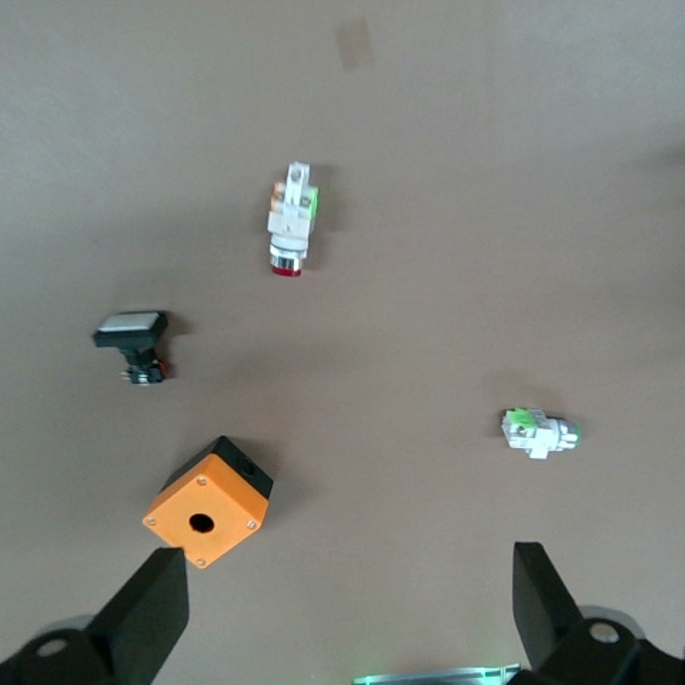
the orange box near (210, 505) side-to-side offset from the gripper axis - 0.14 m left
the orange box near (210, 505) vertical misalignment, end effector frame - 0.09 m down
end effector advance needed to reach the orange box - 0.29 m
